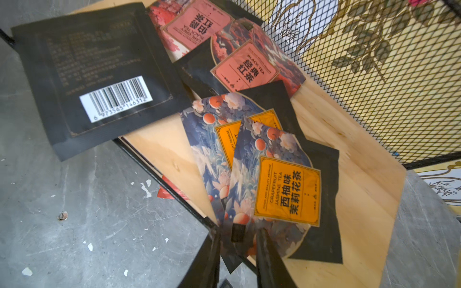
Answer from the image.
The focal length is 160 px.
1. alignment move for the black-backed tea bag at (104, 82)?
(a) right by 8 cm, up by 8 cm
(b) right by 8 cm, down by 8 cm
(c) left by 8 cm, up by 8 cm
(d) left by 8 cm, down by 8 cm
c
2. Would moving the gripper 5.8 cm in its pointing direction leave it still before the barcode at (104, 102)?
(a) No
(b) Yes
a
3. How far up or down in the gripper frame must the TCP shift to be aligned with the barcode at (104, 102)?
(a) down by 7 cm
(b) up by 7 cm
b
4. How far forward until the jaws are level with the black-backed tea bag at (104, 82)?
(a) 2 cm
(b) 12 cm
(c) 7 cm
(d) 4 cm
d
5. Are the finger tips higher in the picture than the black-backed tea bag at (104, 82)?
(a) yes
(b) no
b
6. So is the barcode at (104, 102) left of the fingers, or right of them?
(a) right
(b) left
b
